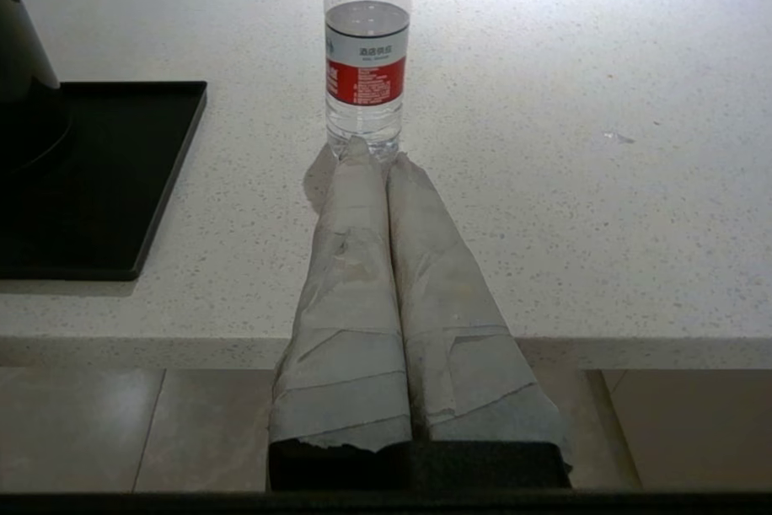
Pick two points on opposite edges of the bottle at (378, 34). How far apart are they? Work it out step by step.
Actual size: about 6.0 cm
Endpoints: (326, 34), (408, 34)
Size in pixels = 408 - 326 = 82 px
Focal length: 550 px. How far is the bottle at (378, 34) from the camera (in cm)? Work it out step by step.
Depth = focal length * actual size / size in pixels = 550 * 6.0 / 82 = 40.2 cm
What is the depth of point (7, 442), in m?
1.120
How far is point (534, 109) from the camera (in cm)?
52.2
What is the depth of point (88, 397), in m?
1.177
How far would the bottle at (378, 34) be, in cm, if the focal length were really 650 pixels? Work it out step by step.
Depth = focal length * actual size / size in pixels = 650 * 6.0 / 82 = 47.6 cm
